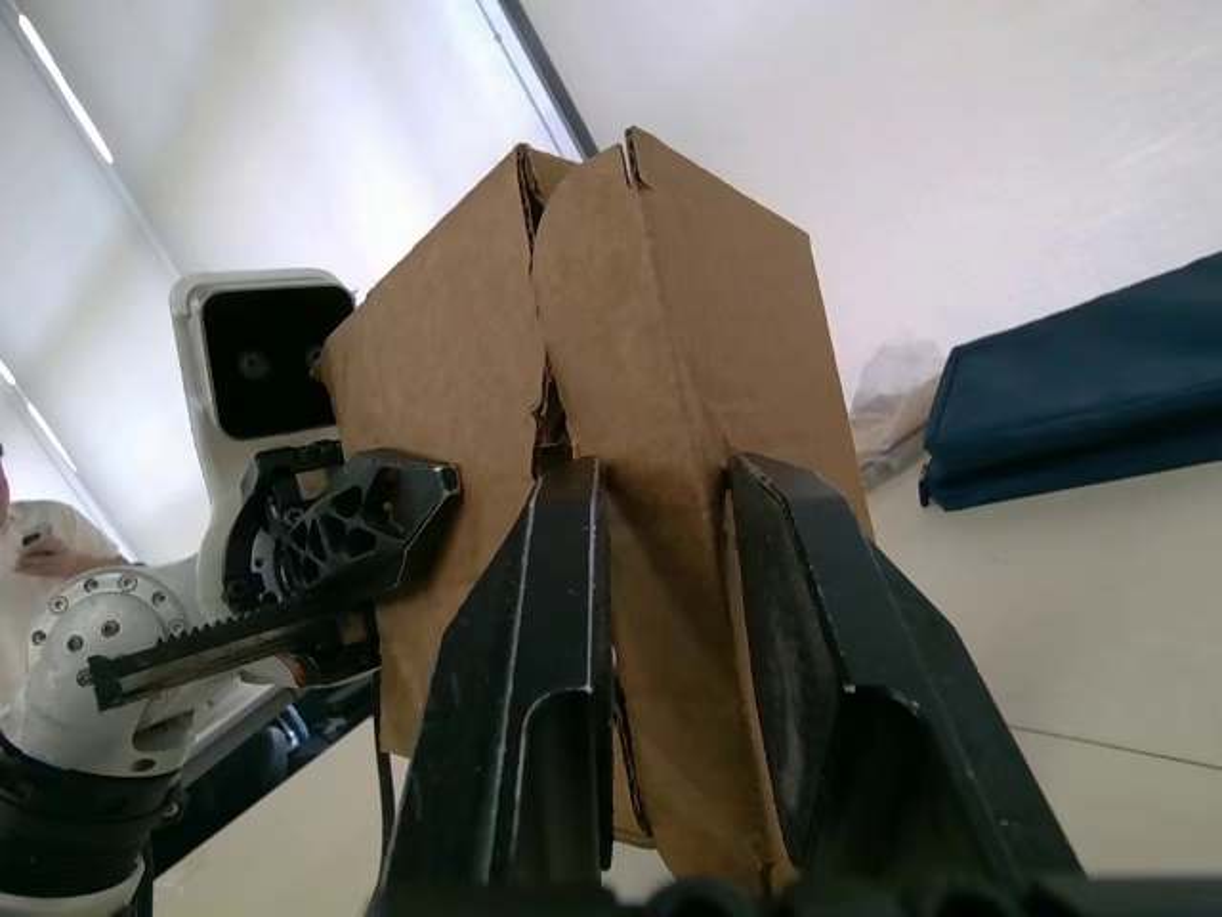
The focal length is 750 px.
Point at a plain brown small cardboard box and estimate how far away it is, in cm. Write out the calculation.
Position in the image: (617, 285)
Edges: (550, 156), (660, 853)
Apparent size = sqrt((660 - 550)^2 + (853 - 156)^2) = 706 px
Physical size: about 10.1 cm
Depth = focal length * physical size / apparent size = 750 * 10.1 / 706 = 10.7 cm
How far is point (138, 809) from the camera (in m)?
0.252
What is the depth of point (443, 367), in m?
0.135
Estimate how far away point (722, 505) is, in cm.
9.7
